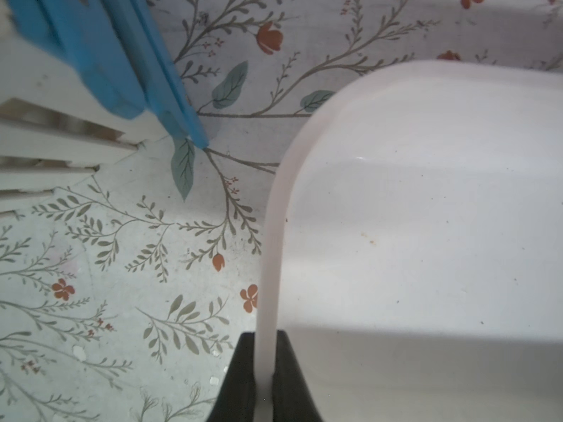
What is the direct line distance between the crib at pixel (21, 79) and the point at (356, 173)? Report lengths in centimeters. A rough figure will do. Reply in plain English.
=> Taking depth into account, the crib at pixel (21, 79) and the point at (356, 173) are 14 cm apart.
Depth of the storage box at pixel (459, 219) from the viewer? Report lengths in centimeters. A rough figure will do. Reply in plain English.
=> In camera coordinates, the storage box at pixel (459, 219) has a depth of 14 cm.
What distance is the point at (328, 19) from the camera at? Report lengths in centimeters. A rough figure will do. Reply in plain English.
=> The point at (328, 19) sits 14 cm from the camera.
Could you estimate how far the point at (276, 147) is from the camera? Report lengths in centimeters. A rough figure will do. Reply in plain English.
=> The image puts the point at (276, 147) at a depth of 14 cm.
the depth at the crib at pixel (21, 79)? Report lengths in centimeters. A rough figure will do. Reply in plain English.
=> The crib at pixel (21, 79) has a depth from the camera of 6 cm.
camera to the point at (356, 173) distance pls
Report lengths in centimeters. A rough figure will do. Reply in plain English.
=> The camera is separated from the point at (356, 173) by 14 cm.
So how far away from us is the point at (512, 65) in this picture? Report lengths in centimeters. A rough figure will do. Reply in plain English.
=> The point at (512, 65) is at a depth of 14 cm.
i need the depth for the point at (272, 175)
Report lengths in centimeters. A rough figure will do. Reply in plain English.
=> The point at (272, 175) is at a depth of 15 cm.
